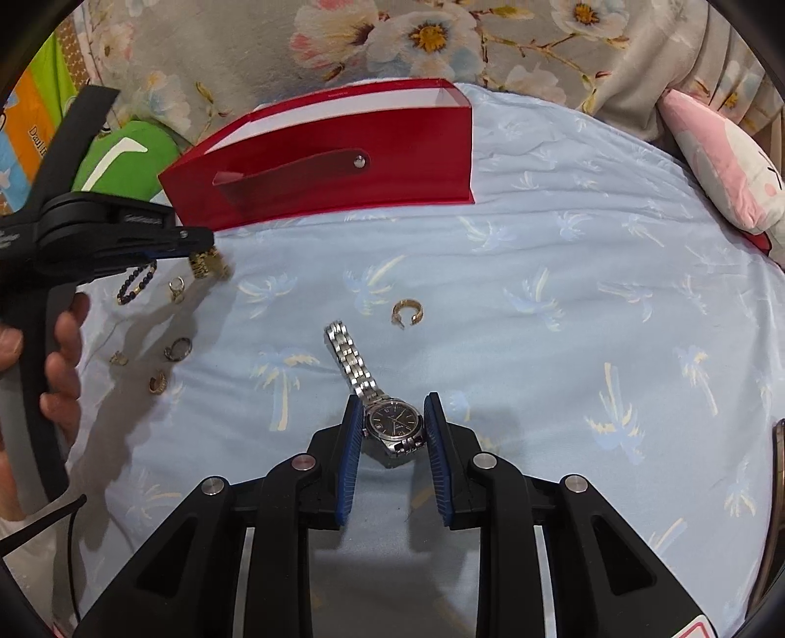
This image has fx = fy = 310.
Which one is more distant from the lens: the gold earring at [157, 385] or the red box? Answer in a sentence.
Between the gold earring at [157, 385] and the red box, the more distant from the lens is the red box.

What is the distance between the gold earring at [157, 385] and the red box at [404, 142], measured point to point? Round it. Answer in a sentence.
The actual distance between the gold earring at [157, 385] and the red box at [404, 142] is close to 0.26 meters.

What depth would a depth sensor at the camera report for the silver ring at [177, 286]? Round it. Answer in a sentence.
The photo places the silver ring at [177, 286] at a depth of 0.23 meters.

